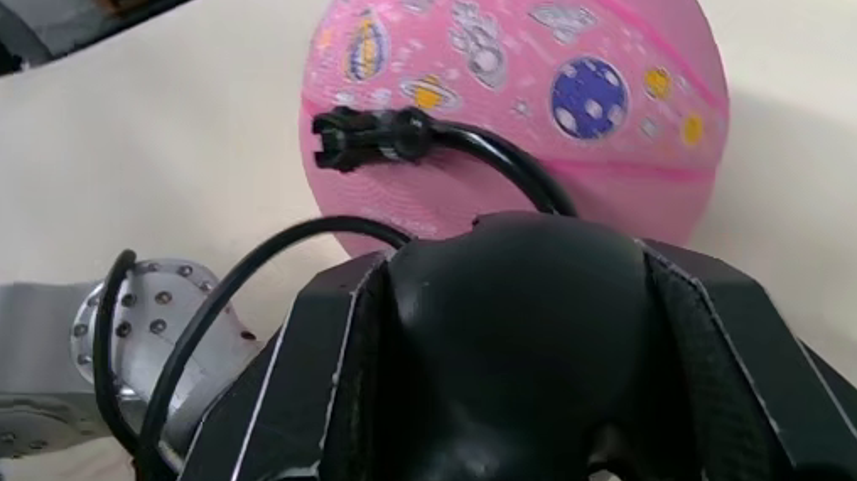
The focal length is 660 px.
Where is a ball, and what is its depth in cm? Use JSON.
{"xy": [522, 21], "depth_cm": 21.4}
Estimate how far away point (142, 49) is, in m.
0.663
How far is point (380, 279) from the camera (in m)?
0.083
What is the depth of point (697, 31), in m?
0.243
